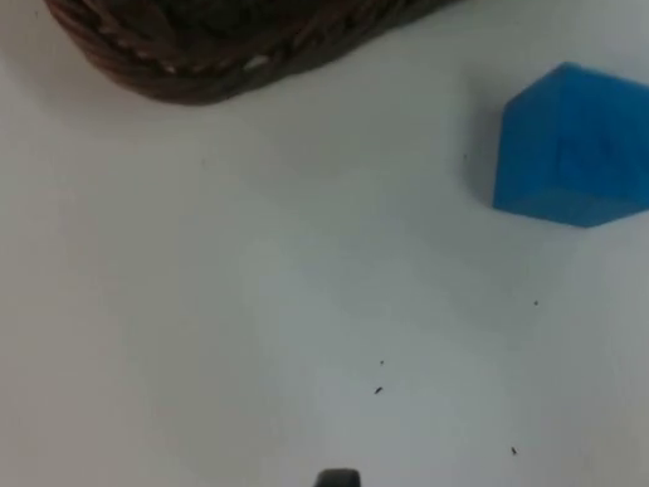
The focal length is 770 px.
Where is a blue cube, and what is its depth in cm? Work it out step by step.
Location: (582, 137)
Endpoints: (572, 224), (594, 71)
Size in the image = sqrt((594 - 572)^2 + (224 - 71)^2) = 155 px
Physical size ≈ 6.5 cm
Distance from the camera = focal length * physical size / size in the image = 770 * 6.5 / 155 = 32.3 cm
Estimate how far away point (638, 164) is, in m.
0.303
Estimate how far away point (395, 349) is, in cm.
31.7
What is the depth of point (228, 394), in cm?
29.5
